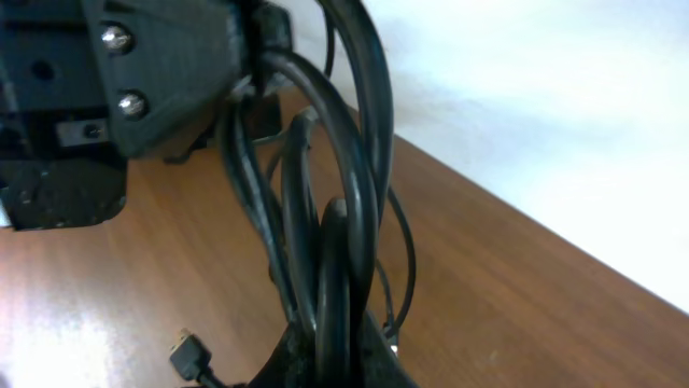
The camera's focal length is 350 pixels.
Of pixel [523, 54] and pixel [258, 181], which sits deeper in the scene?
Pixel [523, 54].
Which object lies further away from the lens, pixel [592, 119] or pixel [411, 60]?
Pixel [411, 60].
Next, the distance between pixel [131, 337] and pixel [140, 71]. (in cm)
51.5 cm.
Range to pixel [140, 71]? (in cm)
10.4 cm.
Give me the depth of pixel [16, 276]. (in cm)
59.9 cm.
How far from the camera would you say pixel [131, 337] is? (in cm)
49.2 cm.
